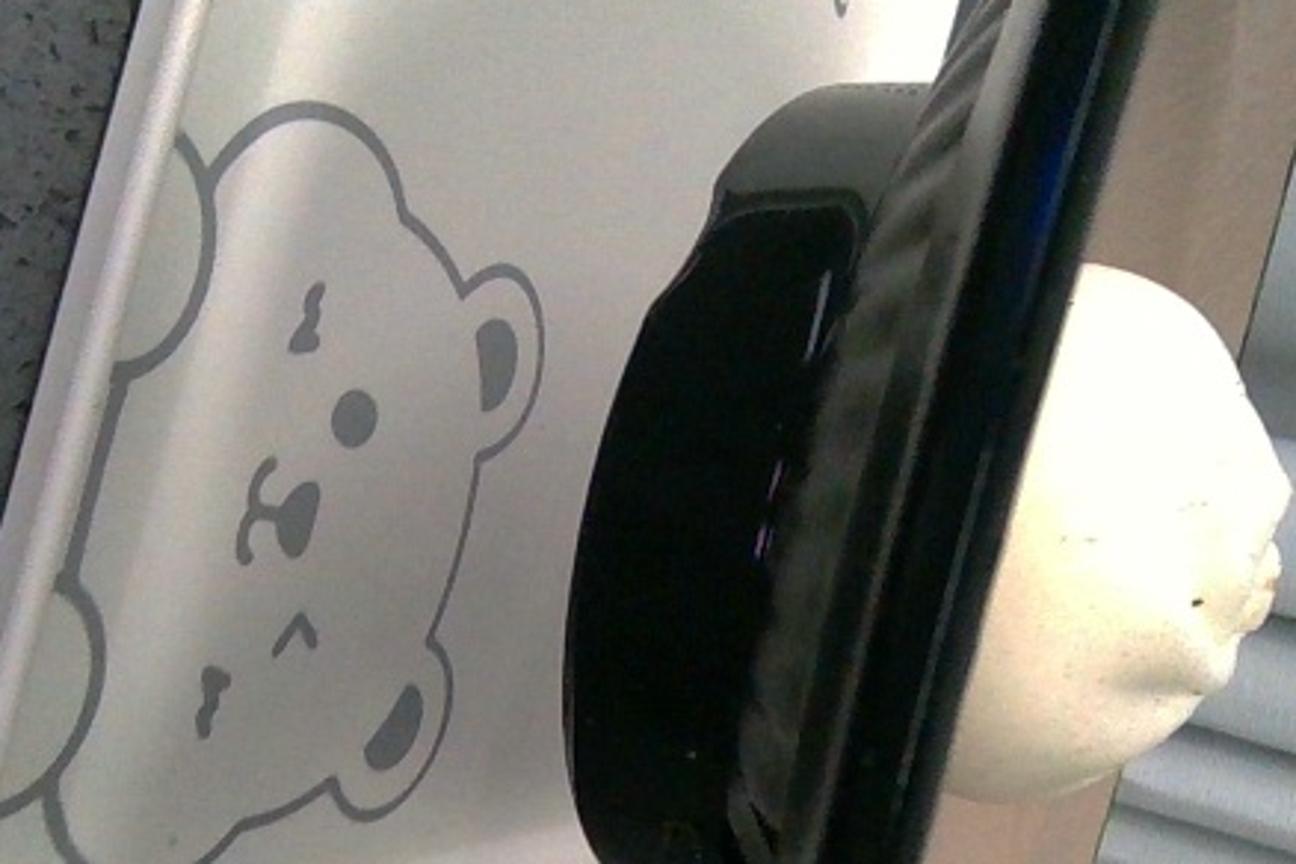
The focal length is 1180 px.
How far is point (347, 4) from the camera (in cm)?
14.9
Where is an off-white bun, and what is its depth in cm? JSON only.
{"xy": [1140, 563], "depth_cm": 11.1}
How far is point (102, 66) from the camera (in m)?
0.127
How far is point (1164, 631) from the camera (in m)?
0.113
